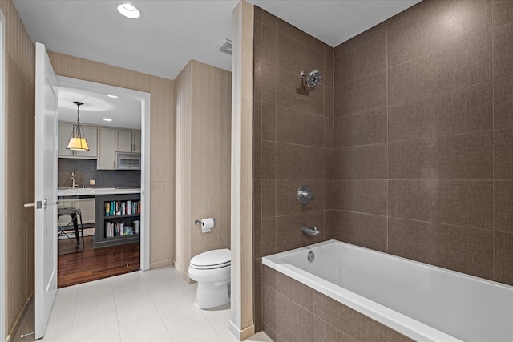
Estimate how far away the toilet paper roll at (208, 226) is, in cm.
272.8
